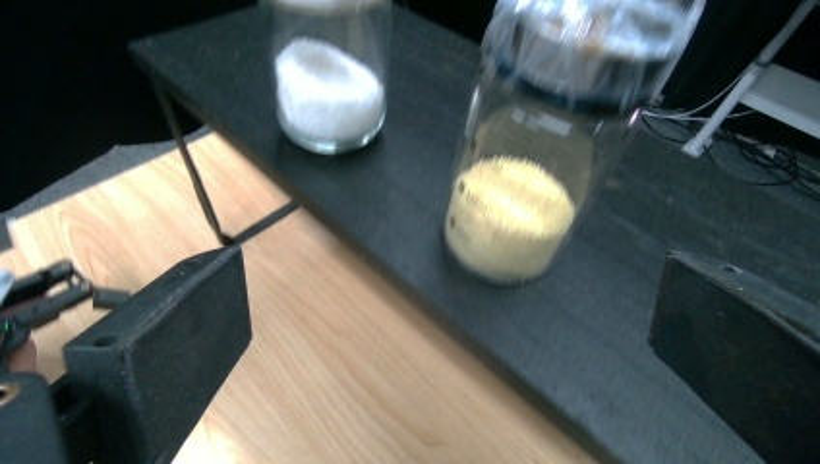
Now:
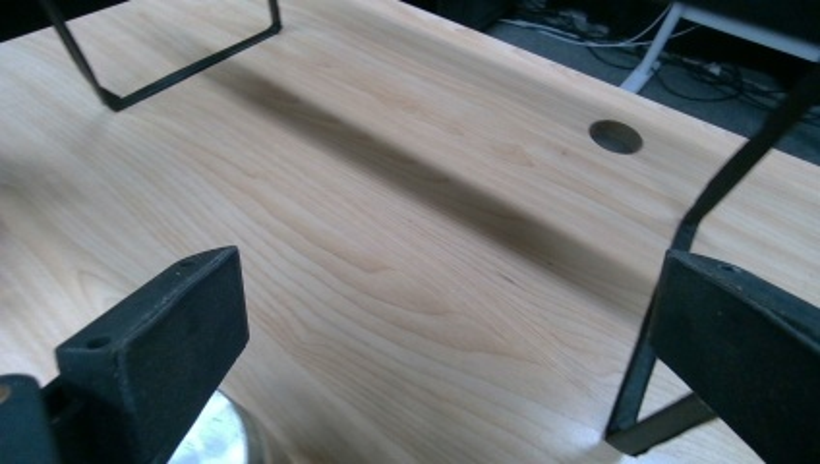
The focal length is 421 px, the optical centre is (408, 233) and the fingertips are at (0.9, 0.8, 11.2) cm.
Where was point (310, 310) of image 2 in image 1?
out of view
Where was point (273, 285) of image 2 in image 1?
[354, 452]
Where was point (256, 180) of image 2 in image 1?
[341, 338]
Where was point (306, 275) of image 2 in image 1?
[380, 444]
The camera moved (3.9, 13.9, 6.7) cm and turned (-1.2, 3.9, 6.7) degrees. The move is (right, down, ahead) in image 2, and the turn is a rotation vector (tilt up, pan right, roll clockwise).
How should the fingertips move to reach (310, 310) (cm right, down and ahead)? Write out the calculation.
Match in image 1: out of view, so can't triangulate
Depth ≈ 25.9 cm
Right of the camera = (x - centre x) · depth / focal length = (310 - 408) · 25.9 / 421 = -6.0 cm
Down from the camera = (y - centre y) · depth / focal length = (310 - 233) · 25.9 / 421 = 4.7 cm
Offset = (right, down, depth) - fingertips = (-6.0, 4.7, 25.9) - (0.9, 0.8, 11.2) = (-6.9, 3.9, 14.7) cm
Would closing now pinch that exact spot? no
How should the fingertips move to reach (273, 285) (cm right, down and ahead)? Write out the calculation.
Match in image 1: (354, 452)
Lens distortion: small
Without the rotation = (354, 452) rotated by (1.2, -3.9, -6.7) degrees = (351, 449)
Shift in y = 449 - 285 = 164 px
Pixels from centre = 449 - 233 = 216 px
Depth = (focal length · move down - pixels from centre · move ahead) / shift = (421 · 13.9 - 216 · 6.7) / 164 = (5851.9 - 1447.2) / 164 = 4404.7 / 164 = 26.9 cm
Right of the camera = (x - centre x) · depth / focal length = (273 - 408) · 26.9 / 421 = -8.6 cm
Down from the camera = (y - centre y) · depth / focal length = (285 - 233) · 26.9 / 421 = 3.3 cm
Offset = (right, down, depth) - fingertips = (-8.6, 3.3, 26.9) - (0.9, 0.8, 11.2) = (-9.5, 2.5, 15.7) cm
Would closing now pinch that exact spot? no
